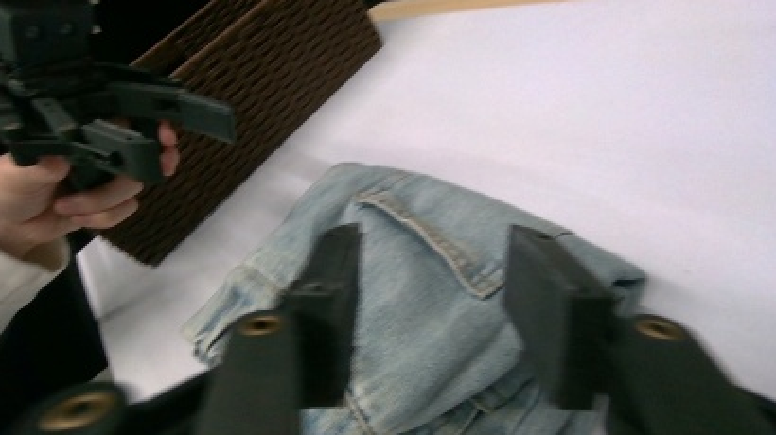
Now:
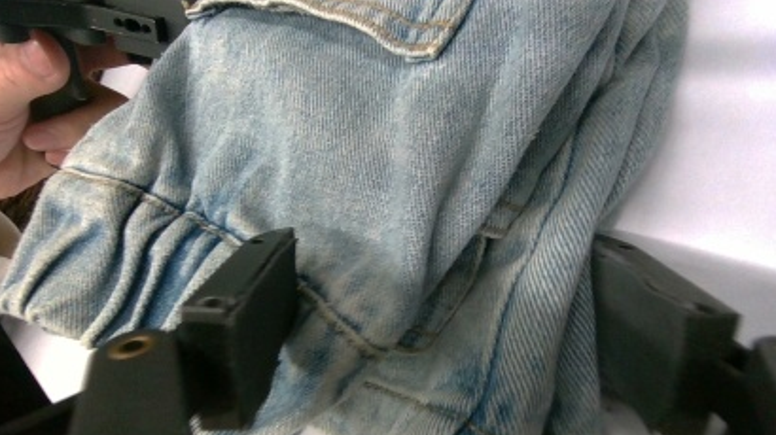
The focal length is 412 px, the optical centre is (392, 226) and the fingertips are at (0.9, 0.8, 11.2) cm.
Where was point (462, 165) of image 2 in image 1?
[475, 356]
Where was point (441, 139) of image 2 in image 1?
[468, 337]
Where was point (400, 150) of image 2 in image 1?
[442, 332]
